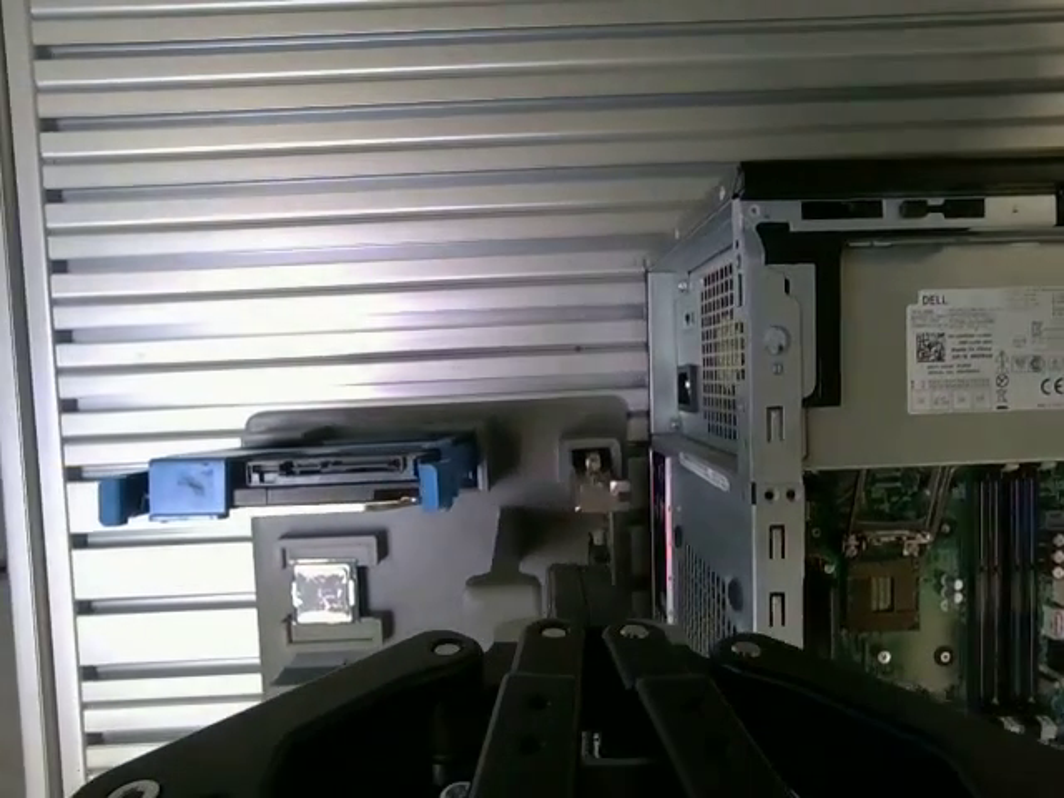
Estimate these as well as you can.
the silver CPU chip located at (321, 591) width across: 36 mm.
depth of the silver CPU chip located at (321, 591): 363 mm.
